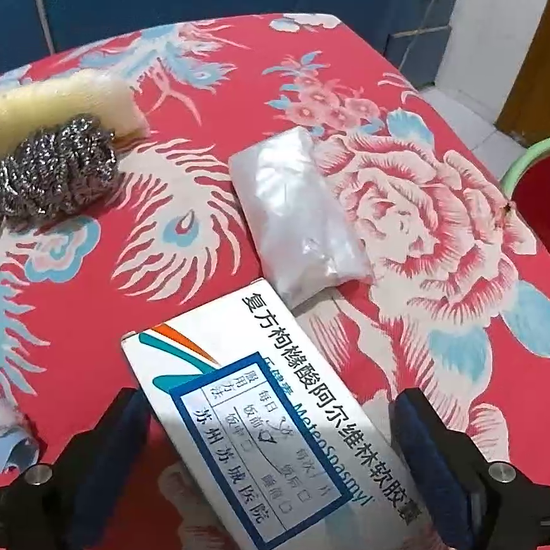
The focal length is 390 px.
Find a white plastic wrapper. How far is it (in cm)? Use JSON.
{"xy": [309, 247], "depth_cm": 13.2}
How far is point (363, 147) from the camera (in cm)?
18.9
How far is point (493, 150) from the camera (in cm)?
109.7
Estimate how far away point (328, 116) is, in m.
0.202
